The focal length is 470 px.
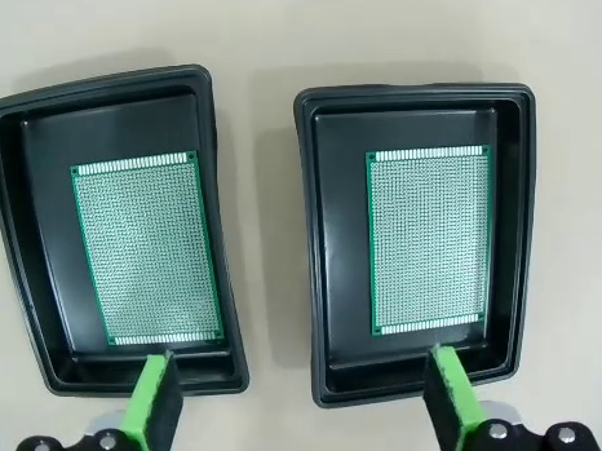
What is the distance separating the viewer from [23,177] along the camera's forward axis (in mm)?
249

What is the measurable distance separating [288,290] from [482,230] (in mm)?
131

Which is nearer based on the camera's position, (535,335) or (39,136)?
(39,136)

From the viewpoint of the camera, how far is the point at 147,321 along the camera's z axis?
287 mm

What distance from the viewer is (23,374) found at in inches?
11.57

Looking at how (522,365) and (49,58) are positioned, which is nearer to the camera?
(49,58)

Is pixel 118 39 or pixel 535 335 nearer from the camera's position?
pixel 118 39

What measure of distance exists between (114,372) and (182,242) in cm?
10.1

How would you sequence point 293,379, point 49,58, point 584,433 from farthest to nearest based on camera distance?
point 293,379, point 49,58, point 584,433

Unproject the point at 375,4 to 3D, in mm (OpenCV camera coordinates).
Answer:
(43, -128, 249)

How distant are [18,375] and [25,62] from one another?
0.223 m

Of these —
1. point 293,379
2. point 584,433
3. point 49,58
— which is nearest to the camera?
point 584,433

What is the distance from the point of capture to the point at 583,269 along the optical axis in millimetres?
304

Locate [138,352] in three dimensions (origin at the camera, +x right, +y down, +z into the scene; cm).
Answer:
(-10.8, 8.5, 29.2)

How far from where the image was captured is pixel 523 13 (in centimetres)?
25.4

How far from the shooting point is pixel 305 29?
0.250m

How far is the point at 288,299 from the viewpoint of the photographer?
0.291 m

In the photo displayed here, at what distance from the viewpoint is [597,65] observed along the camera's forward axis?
10.44 inches

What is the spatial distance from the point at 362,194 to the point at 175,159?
4.41 inches

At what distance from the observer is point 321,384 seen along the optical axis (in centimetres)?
27.8

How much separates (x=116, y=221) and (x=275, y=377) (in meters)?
0.146

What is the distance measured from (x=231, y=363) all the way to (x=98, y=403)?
11.5 cm

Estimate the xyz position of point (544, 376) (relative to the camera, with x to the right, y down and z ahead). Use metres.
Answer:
(0.195, 0.122, 0.326)
